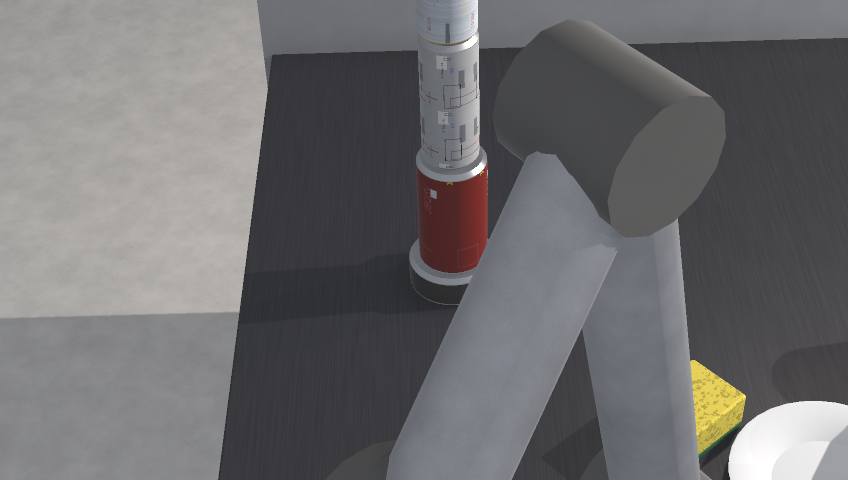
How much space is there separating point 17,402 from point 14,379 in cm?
5.4

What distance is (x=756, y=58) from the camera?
1690mm

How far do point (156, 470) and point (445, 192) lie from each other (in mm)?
1068

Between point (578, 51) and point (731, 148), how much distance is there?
85.4 centimetres

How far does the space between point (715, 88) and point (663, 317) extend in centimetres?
85.4

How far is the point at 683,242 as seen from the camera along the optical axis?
57.02 inches

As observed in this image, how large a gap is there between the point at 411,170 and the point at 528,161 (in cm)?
79.2

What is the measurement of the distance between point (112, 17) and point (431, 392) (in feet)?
8.462

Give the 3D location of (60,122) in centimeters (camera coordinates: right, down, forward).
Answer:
(-73.5, -23.8, 287.9)

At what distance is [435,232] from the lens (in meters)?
1.336

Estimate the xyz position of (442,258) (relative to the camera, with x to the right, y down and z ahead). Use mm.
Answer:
(18, 18, 1355)

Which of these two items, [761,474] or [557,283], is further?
[761,474]

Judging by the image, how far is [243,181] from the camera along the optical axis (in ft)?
8.921

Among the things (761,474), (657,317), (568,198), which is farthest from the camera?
(761,474)

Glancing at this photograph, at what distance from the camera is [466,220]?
132.4cm

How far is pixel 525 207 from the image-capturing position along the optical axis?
74.7 centimetres

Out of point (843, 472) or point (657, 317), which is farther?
point (843, 472)

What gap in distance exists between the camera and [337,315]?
138.3cm

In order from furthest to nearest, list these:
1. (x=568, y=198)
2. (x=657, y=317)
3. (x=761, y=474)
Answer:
(x=761, y=474), (x=657, y=317), (x=568, y=198)

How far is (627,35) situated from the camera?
1.713 meters

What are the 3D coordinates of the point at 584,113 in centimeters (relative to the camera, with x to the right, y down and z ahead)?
(8.2, -6.5, 72.6)

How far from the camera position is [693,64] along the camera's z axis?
1685 millimetres
